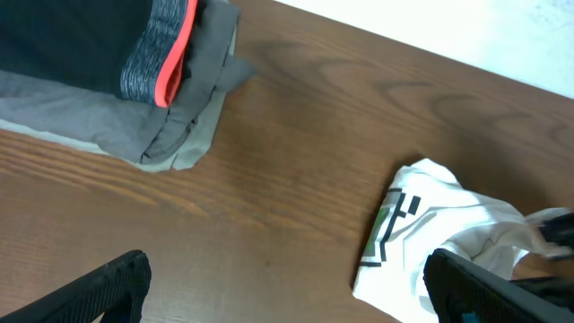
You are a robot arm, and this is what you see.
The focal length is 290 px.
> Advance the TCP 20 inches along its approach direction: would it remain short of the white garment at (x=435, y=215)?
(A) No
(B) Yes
(A) No
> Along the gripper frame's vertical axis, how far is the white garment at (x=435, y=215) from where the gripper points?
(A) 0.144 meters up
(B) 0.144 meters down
(B) 0.144 meters down
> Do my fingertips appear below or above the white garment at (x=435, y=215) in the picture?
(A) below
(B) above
(A) below
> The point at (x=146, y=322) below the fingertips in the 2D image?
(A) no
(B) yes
(B) yes
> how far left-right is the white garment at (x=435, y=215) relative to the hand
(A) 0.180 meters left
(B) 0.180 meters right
(B) 0.180 meters right
